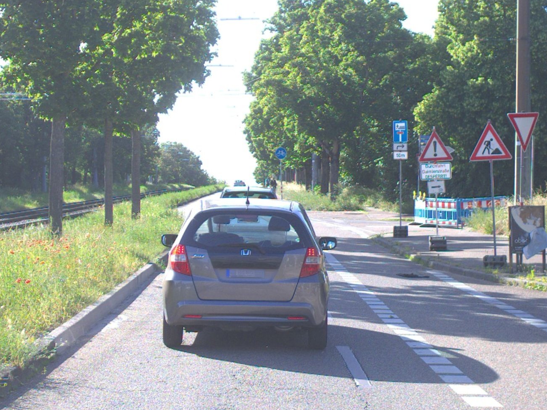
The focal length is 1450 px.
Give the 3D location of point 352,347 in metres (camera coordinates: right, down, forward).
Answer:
(0.83, 1.50, 15.23)

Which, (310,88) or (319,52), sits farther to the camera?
(319,52)

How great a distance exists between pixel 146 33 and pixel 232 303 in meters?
18.0

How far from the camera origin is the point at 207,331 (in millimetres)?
13674

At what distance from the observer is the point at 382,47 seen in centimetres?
7061

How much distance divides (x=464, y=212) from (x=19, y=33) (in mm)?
29687

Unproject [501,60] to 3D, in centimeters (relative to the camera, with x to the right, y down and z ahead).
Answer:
(1036, -654, 6592)

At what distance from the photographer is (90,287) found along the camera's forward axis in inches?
721

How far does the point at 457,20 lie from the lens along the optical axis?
77026 millimetres

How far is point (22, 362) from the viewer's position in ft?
38.6

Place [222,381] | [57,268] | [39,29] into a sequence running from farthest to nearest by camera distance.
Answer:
[39,29], [57,268], [222,381]

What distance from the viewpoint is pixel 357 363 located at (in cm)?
1371

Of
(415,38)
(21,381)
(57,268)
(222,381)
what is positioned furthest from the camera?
(415,38)

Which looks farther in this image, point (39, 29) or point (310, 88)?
point (310, 88)

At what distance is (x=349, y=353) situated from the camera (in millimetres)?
14584

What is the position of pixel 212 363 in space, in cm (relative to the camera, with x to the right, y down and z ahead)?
(-57, 148, 1354)

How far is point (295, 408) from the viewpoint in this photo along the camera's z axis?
35.6 feet

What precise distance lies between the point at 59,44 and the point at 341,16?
45.9 meters

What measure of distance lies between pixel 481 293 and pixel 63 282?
30.9 feet

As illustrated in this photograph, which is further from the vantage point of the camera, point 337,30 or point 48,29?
point 337,30

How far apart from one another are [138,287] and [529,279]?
828 cm

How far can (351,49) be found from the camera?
73496mm

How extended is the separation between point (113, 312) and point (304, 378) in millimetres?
5586
